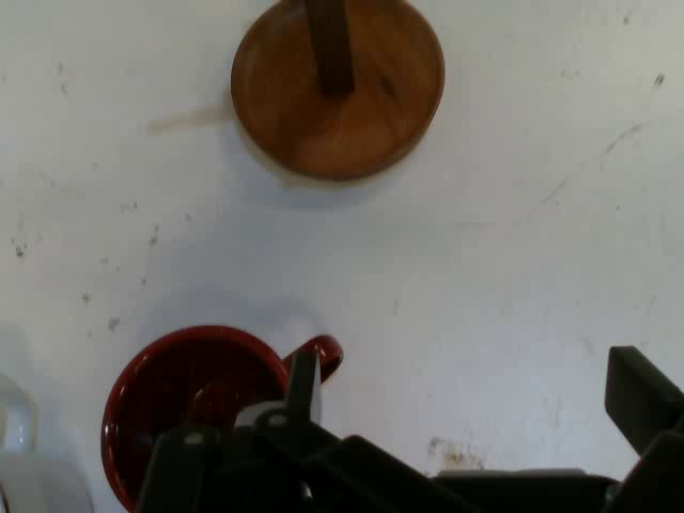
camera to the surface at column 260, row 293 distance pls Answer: Maybe 0.425m.
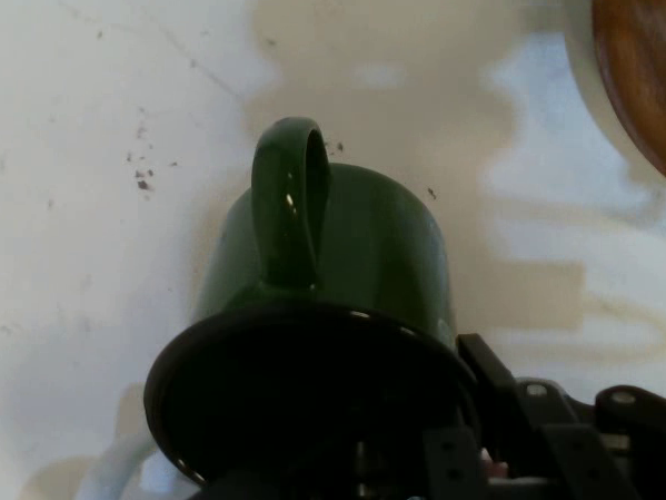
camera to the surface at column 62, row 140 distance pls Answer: Maybe 0.288m.
